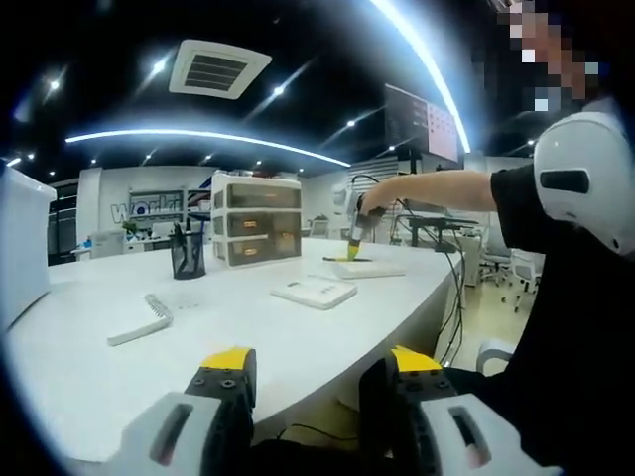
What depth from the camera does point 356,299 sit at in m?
0.287

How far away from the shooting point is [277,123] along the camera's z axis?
10.590 ft

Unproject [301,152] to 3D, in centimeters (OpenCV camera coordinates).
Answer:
(-49.5, -234.0, 452.2)

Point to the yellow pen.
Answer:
(342, 260)

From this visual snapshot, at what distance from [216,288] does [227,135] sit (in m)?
3.920

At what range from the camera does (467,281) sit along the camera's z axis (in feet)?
7.701

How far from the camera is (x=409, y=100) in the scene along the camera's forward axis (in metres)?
0.824

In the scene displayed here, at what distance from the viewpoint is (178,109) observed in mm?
2075

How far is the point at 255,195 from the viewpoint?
490 mm

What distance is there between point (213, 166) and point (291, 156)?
2.187m

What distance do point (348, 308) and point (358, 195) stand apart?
1.107 feet

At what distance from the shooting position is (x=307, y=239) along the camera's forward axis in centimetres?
126.5

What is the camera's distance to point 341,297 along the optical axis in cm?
27.8

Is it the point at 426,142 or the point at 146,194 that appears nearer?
the point at 426,142

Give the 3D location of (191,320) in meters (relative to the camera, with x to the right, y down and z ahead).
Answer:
(-0.153, 0.081, 0.202)

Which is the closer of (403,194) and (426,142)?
(403,194)

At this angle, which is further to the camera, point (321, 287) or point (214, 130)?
point (214, 130)

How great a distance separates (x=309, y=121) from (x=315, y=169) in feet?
8.612

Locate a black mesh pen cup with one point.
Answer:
(186, 262)
